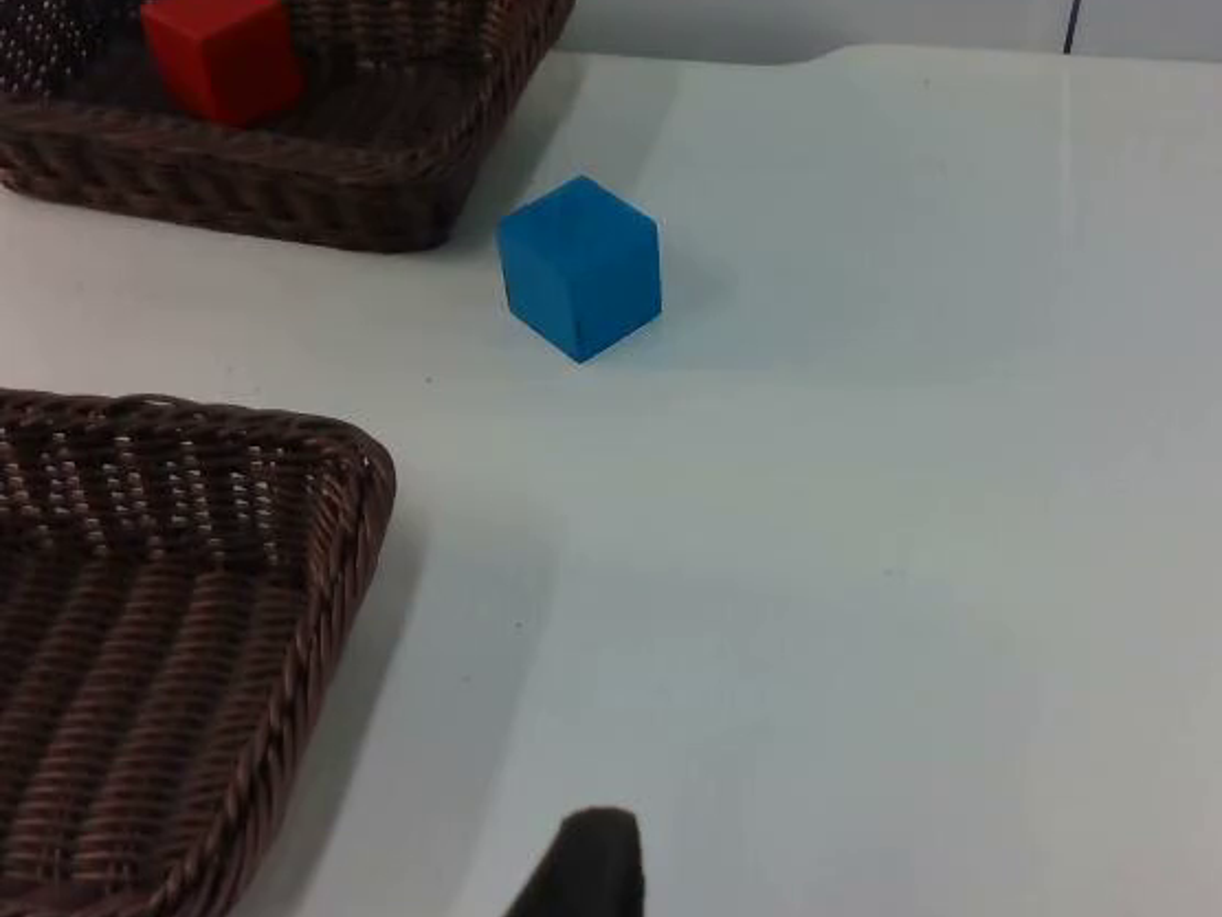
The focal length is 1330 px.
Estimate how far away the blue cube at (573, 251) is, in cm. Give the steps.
Physical span: about 6.6 cm
Opposite edges: (542, 198), (624, 335)
Apparent span = sqrt((624 - 542)^2 + (335 - 198)^2) = 160 px
Distance = focal length * physical span / apparent span = 1330 * 6.6 / 160 = 54.9 cm
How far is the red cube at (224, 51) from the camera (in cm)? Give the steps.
Physical span: about 6.7 cm
Opposite edges: (162, 76), (289, 26)
Apparent span = sqrt((289 - 162)^2 + (76 - 26)^2) = 136 px
Distance = focal length * physical span / apparent span = 1330 * 6.7 / 136 = 65.5 cm
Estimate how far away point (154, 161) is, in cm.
58.9
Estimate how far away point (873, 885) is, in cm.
41.4
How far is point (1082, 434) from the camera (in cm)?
54.1
